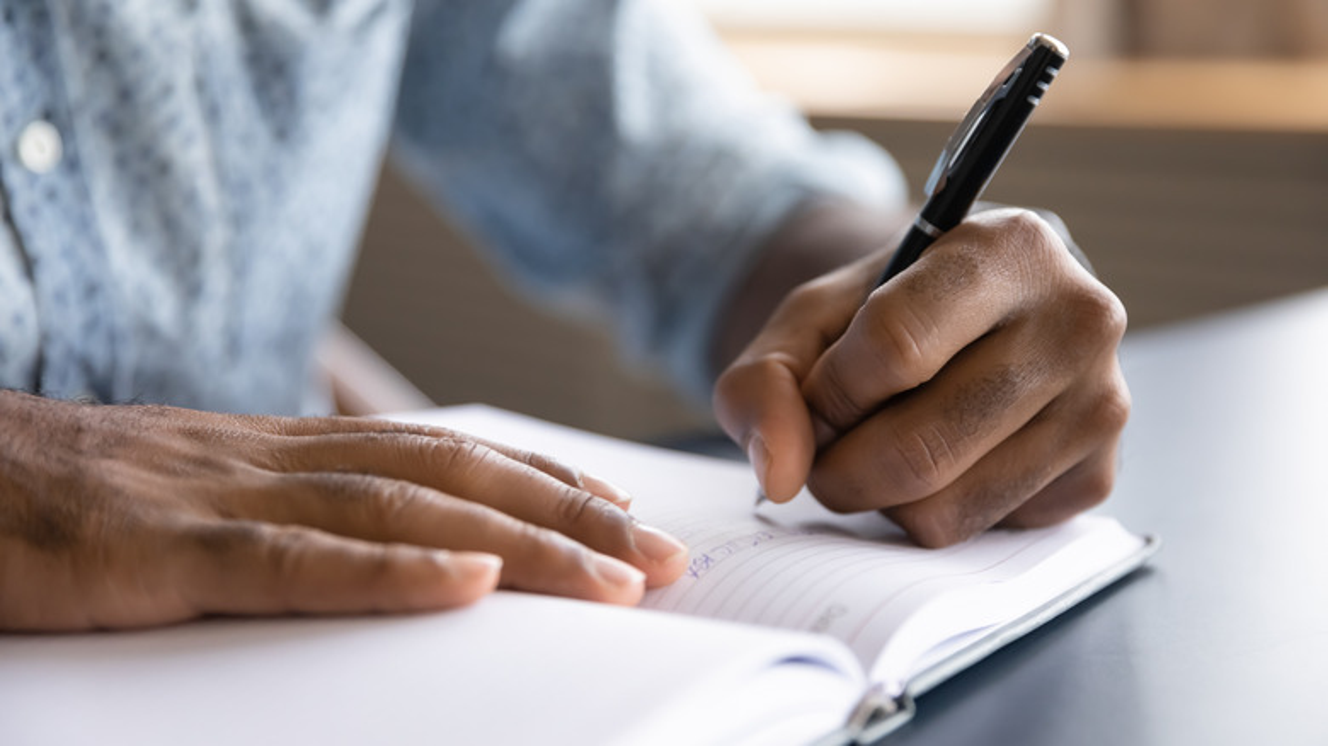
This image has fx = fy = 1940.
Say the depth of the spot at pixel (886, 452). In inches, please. About 16.9 in.
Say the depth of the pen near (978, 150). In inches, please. About 17.7 in.
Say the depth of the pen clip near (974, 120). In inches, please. About 17.7 in.
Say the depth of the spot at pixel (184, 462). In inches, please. About 16.1 in.
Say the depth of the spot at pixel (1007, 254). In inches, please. About 17.3 in.
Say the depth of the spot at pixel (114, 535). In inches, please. About 15.2 in.
